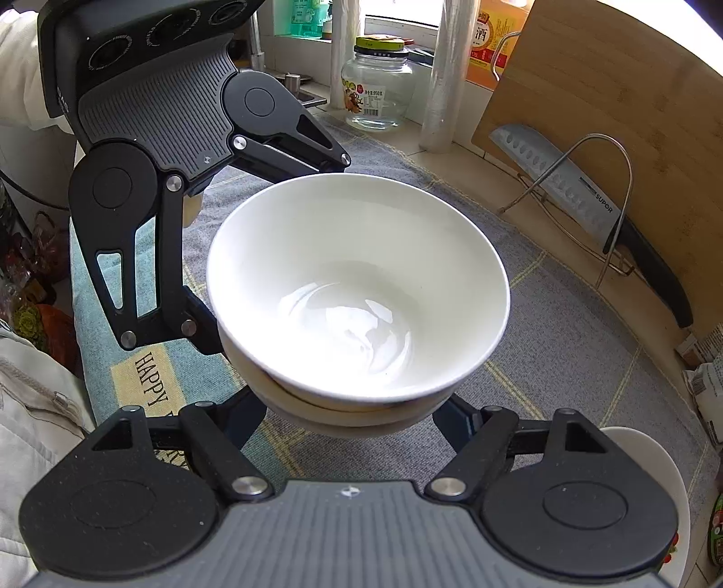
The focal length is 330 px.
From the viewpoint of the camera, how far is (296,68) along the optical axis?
660mm

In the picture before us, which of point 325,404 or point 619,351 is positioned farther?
point 619,351

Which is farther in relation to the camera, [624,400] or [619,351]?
[619,351]

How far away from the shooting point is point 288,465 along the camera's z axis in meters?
0.188

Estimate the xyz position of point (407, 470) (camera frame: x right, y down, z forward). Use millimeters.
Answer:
(36, 100, 189)

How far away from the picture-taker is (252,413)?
4.62 inches

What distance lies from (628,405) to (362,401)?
28.3 cm

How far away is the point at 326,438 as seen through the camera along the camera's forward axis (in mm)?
200

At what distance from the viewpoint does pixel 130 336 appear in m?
0.117

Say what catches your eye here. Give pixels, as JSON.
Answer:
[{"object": "glass jar", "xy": [377, 85]}]

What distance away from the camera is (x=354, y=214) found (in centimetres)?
14.6

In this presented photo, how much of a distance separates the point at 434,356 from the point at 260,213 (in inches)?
3.44

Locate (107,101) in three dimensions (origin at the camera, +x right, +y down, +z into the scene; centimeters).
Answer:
(-10.1, -8.7, 9.2)

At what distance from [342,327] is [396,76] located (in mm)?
430

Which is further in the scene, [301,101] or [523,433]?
[301,101]

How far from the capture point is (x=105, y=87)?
0.278 ft

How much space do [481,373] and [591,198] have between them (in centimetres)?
21.2

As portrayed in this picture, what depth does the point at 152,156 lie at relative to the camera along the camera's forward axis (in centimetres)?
11.3
